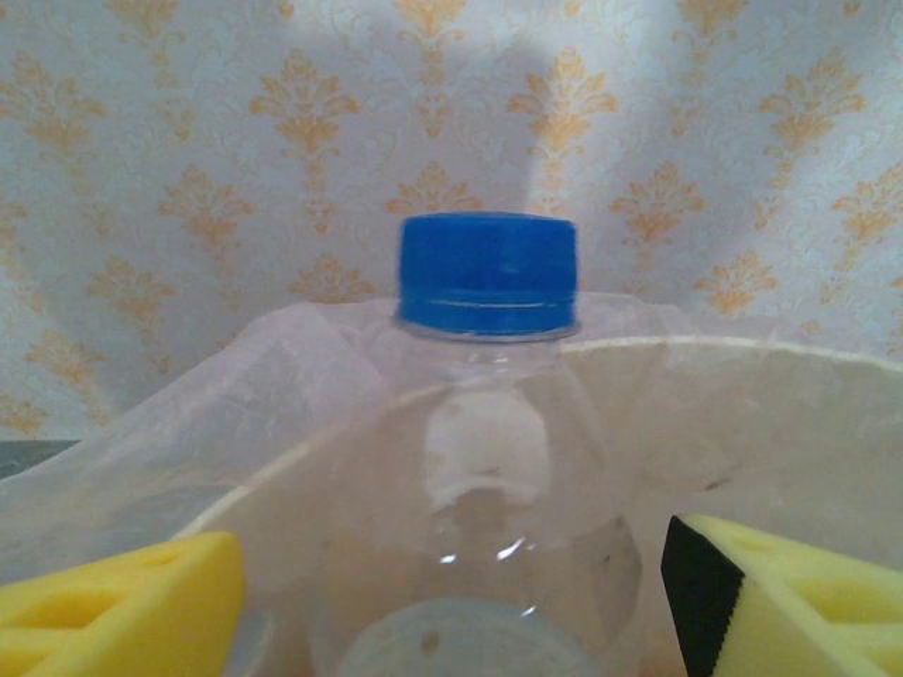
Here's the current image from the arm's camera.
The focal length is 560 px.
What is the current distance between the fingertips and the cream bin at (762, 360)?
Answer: 9.0 cm
